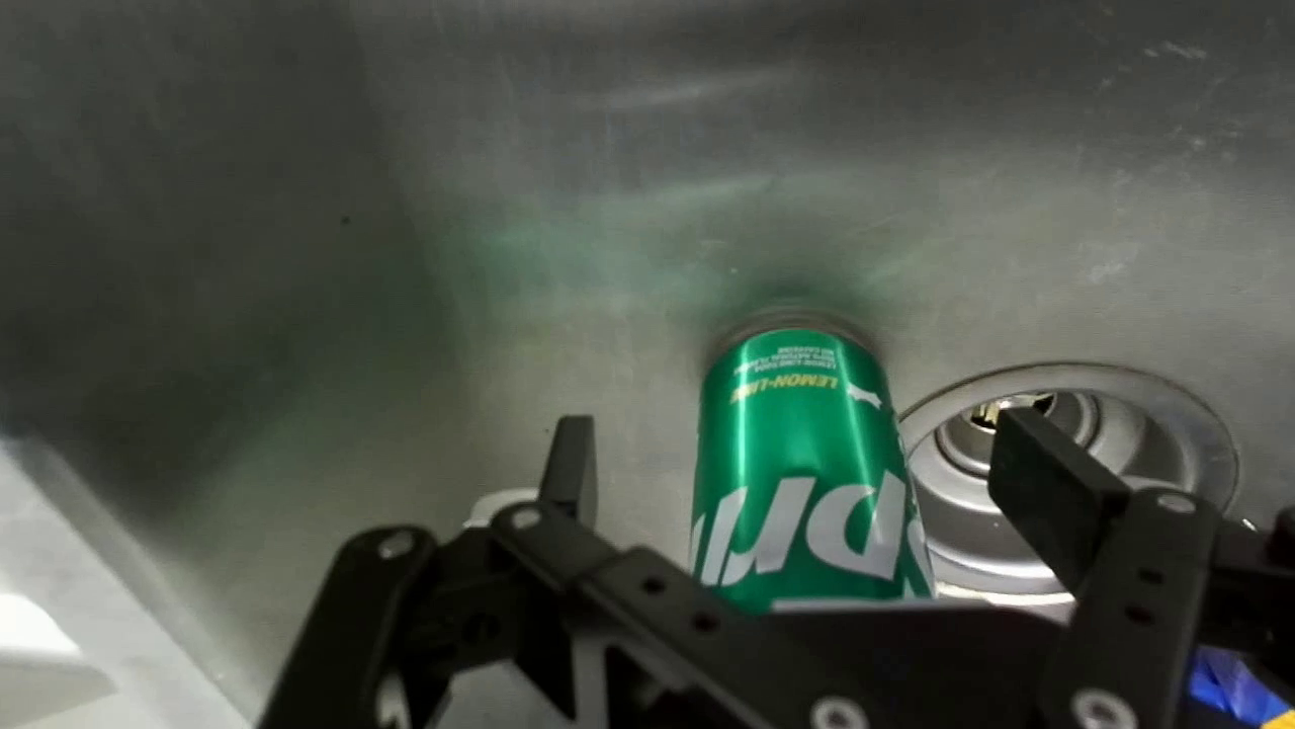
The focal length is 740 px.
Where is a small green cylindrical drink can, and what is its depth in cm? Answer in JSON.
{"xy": [806, 522], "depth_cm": 16.0}
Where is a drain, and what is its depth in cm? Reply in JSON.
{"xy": [1161, 452], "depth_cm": 24.7}
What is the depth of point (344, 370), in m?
0.149
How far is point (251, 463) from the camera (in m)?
0.125
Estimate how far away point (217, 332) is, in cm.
11.6
